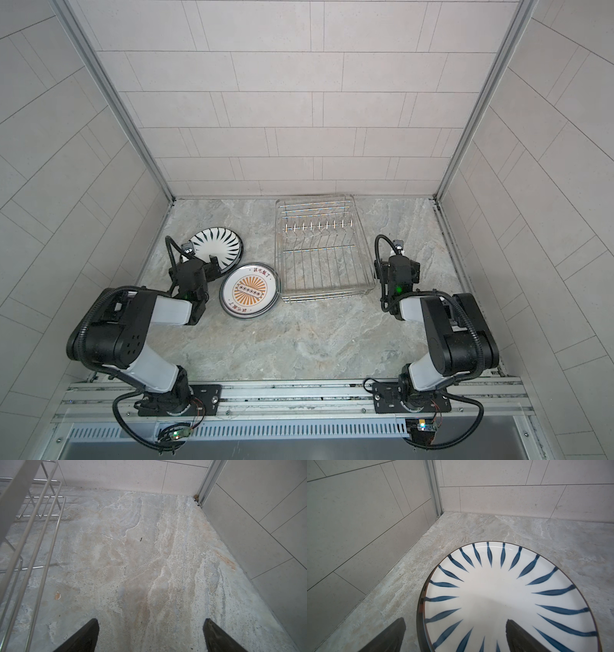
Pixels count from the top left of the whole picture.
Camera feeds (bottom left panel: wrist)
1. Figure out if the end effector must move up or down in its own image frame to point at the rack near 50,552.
up
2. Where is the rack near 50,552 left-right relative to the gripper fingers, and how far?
15.9 cm left
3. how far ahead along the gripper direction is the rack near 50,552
10.7 cm
